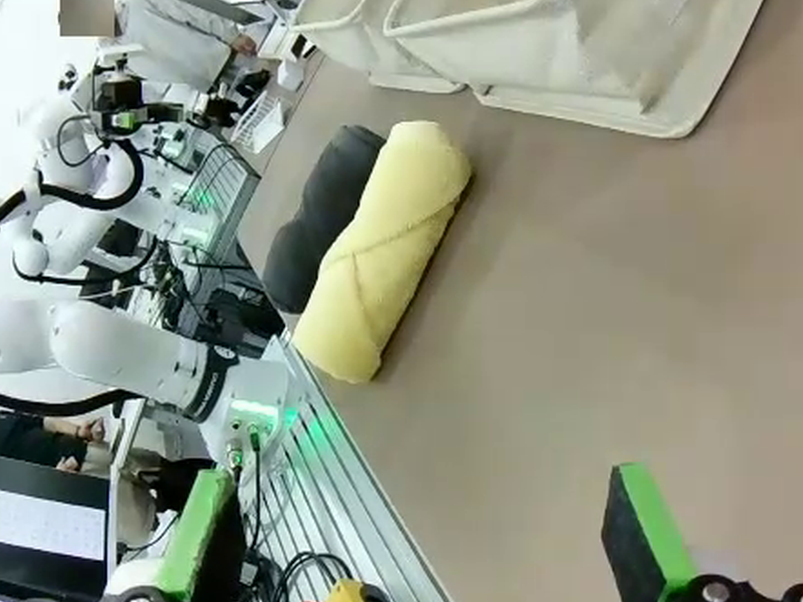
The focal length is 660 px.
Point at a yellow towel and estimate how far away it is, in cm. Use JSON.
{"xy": [375, 264], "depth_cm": 53.0}
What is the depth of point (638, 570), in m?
0.11
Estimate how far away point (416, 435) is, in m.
0.49
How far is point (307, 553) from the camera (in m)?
0.83
